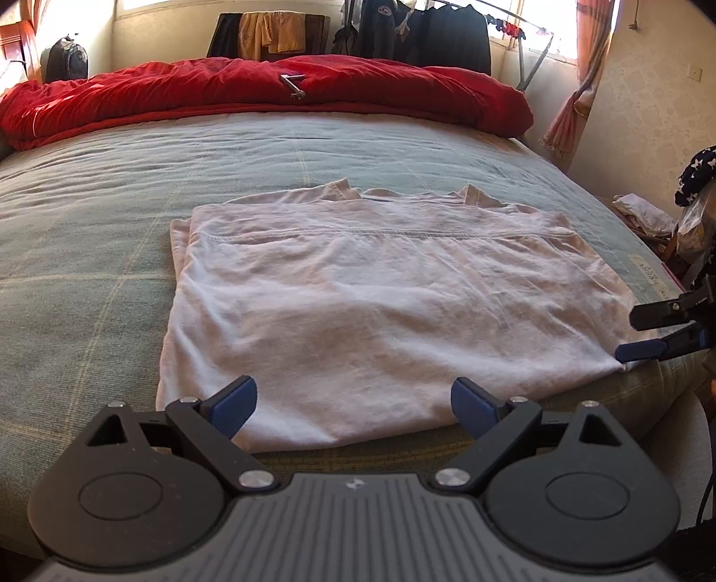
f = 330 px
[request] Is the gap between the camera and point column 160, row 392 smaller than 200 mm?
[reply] yes
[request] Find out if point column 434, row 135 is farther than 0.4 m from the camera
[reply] yes
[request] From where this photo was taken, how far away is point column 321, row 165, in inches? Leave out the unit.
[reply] 17.5
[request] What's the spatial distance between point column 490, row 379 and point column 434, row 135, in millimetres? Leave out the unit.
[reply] 665
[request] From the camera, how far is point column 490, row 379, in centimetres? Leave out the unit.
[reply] 19.8
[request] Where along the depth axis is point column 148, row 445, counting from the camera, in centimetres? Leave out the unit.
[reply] 6.6
